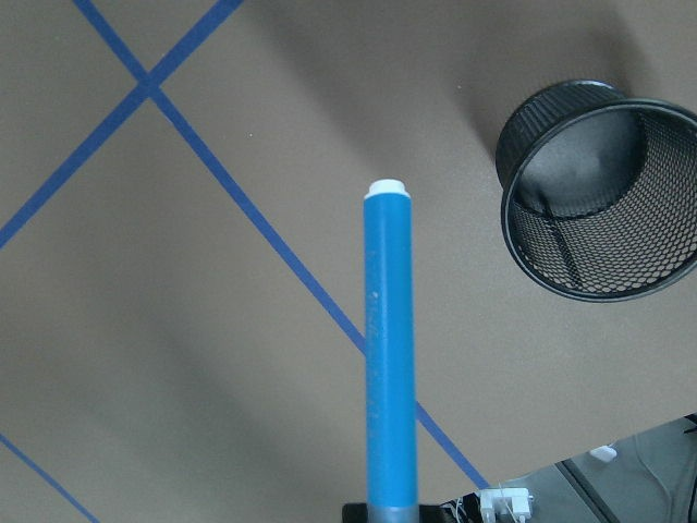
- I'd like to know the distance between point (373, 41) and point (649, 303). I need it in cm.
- 24.9 centimeters
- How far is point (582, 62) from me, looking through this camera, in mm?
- 283 millimeters
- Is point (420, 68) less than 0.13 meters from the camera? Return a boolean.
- False
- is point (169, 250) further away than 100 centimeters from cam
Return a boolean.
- False
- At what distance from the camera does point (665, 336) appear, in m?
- 0.345 meters
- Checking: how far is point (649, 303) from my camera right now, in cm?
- 33.8 centimeters
